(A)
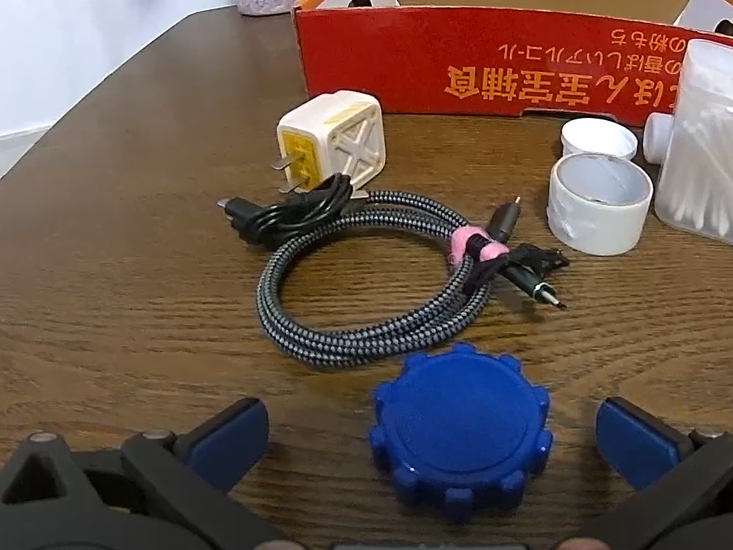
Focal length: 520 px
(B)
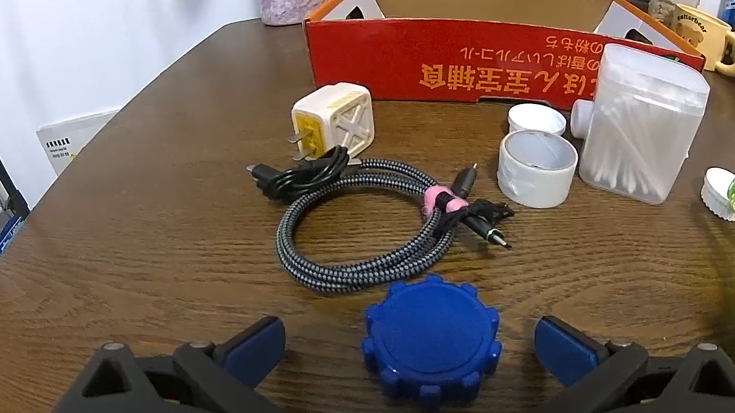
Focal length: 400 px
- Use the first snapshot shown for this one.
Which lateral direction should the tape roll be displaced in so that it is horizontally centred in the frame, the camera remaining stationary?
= left
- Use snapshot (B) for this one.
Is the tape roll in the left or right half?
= right
